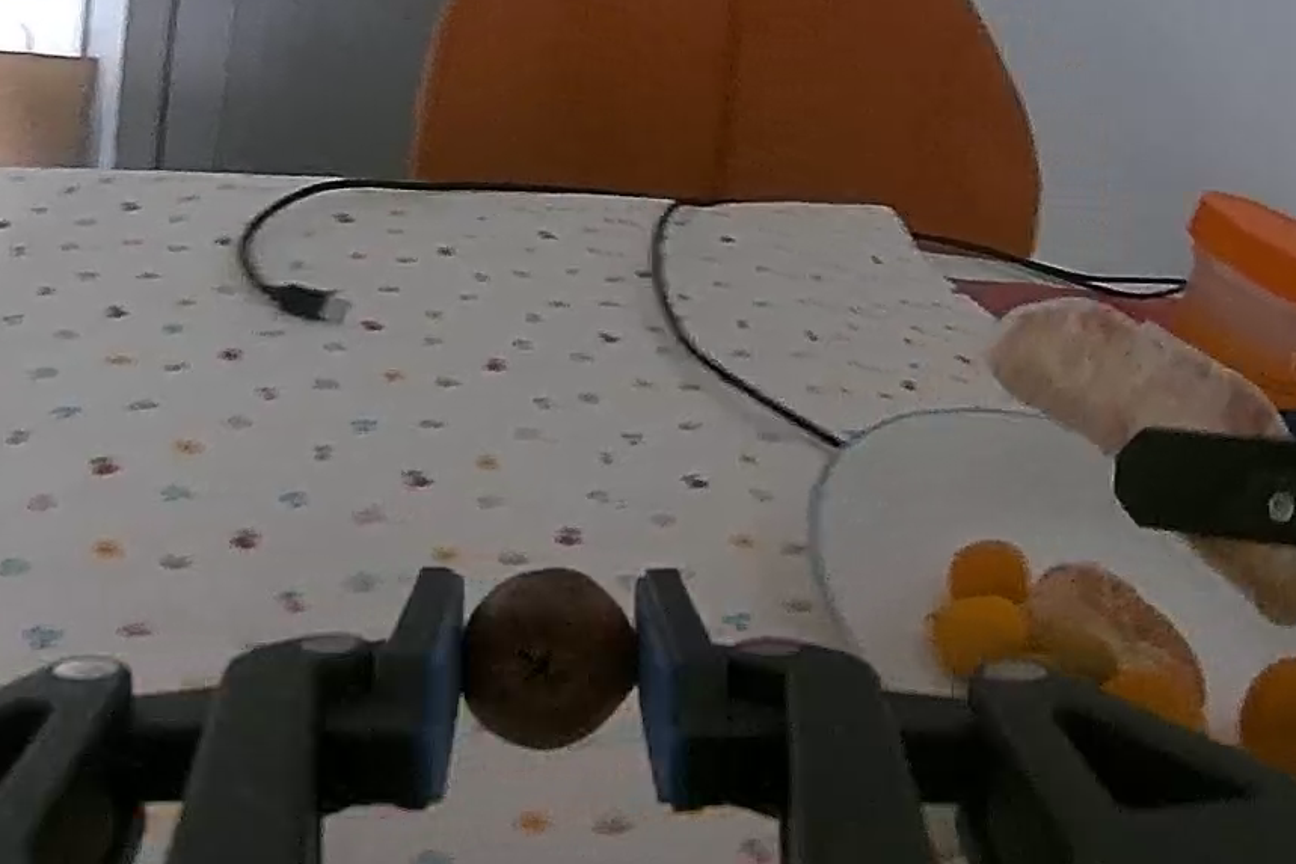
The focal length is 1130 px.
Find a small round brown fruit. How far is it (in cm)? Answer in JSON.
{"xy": [546, 653], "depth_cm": 12.6}
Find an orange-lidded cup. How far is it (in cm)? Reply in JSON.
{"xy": [1275, 293], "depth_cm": 41.5}
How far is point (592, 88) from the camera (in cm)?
69.3
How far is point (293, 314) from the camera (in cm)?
38.6
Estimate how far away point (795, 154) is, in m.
0.788
